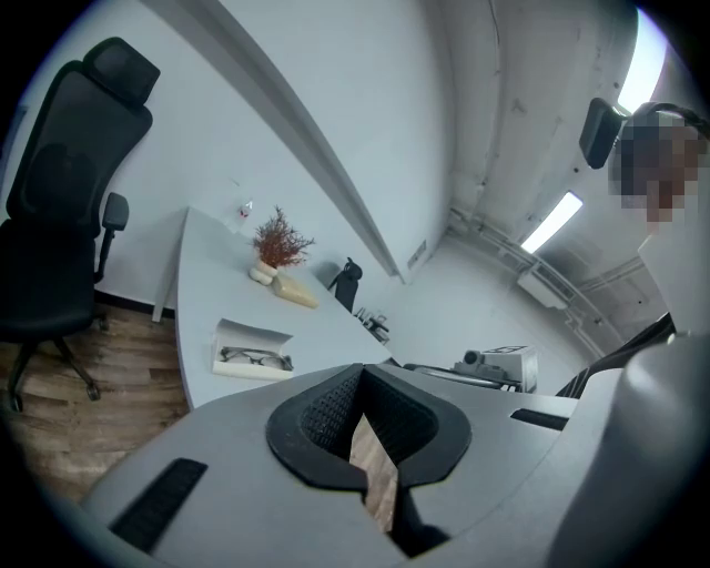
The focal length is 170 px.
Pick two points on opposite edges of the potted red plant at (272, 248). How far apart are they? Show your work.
Real span: about 16.8 cm
Endpoints: (256, 234), (290, 265)
Span in the image = sqrt((290 - 256)^2 + (265 - 234)^2) = 46 px
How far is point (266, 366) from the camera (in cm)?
28.4
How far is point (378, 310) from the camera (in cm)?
343.0
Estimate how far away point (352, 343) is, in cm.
75.0
